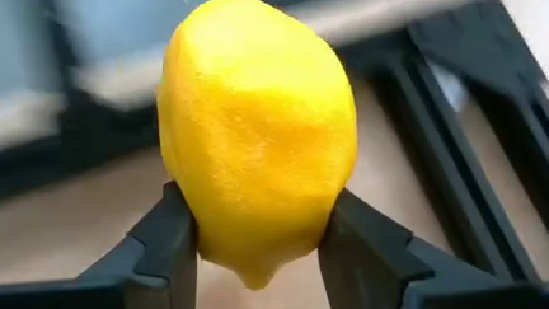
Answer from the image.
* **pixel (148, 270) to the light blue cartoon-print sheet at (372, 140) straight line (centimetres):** not in the image
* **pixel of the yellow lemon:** (254, 137)
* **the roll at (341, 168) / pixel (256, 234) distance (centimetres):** not in view
